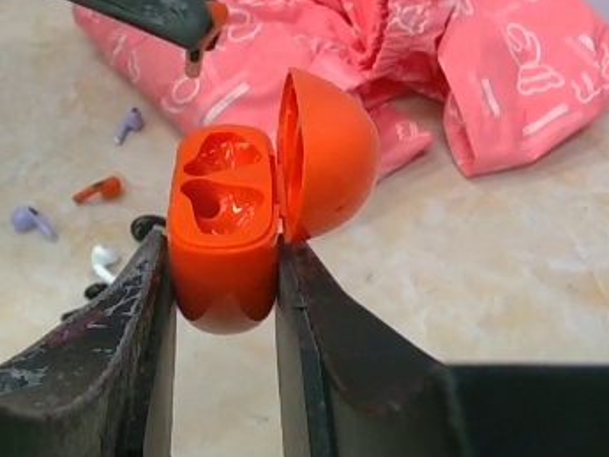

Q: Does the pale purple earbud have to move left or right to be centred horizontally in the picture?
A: Right.
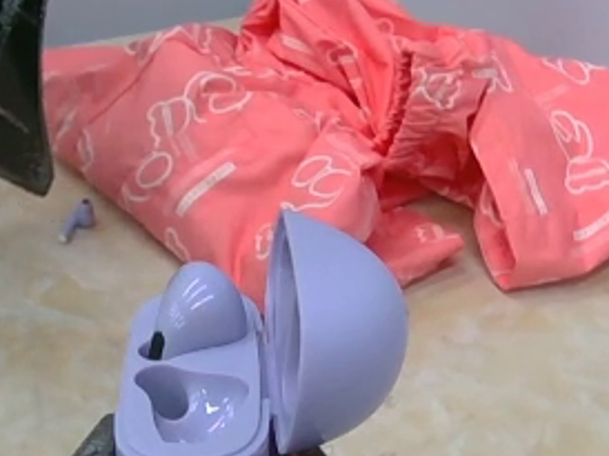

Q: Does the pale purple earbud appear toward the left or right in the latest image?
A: Left.
